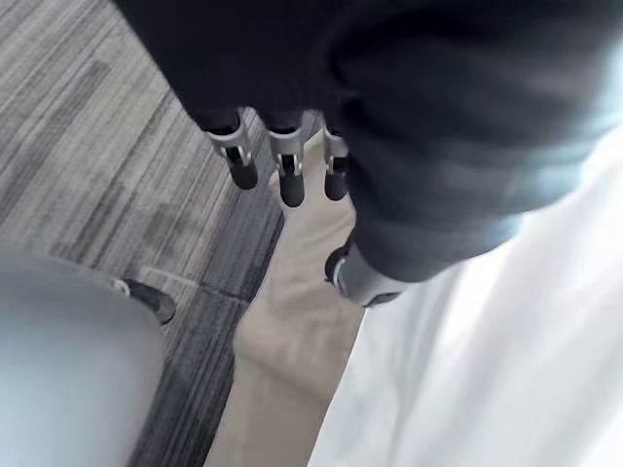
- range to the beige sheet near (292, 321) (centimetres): 30
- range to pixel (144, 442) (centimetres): 47
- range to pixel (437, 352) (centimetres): 16
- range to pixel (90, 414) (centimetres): 7
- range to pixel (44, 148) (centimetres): 49
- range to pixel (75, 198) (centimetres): 50
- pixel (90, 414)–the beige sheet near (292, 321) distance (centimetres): 24
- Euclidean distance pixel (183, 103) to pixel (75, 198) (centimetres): 57
